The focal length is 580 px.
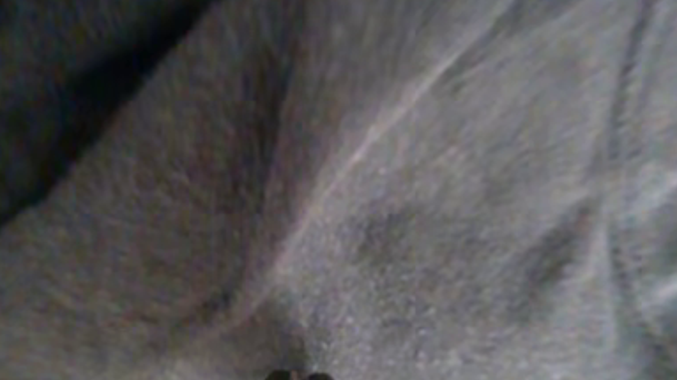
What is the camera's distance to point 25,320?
0.09 m

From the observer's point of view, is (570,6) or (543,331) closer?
(570,6)

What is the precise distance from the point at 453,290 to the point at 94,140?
69mm

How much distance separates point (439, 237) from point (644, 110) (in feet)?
0.14

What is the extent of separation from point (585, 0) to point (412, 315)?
0.06 metres

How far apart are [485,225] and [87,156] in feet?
0.23

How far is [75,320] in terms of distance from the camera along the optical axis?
92 mm

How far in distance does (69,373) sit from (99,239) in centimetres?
2.5

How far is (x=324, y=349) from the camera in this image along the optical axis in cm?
10.7

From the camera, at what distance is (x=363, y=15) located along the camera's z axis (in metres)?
0.08

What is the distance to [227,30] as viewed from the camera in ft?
0.27

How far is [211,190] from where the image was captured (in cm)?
9.0

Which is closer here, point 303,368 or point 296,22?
point 296,22

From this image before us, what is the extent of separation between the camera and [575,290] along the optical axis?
0.369ft

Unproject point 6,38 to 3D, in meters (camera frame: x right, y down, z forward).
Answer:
(-0.050, -0.023, 0.082)

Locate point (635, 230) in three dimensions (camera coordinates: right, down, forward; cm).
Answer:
(5.6, 0.8, 11.2)

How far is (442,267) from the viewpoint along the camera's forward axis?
10.7 centimetres

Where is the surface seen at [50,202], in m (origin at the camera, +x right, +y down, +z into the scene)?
(-0.047, 0.002, 0.089)

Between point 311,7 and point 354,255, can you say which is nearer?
point 311,7

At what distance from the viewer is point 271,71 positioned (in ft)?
0.28
